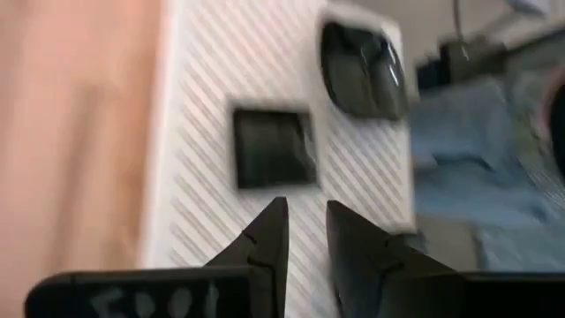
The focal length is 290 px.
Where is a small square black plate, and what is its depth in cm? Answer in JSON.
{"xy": [275, 151], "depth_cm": 21.4}
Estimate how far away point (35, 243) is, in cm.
27.0
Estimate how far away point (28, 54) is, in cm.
29.0
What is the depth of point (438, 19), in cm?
197.0
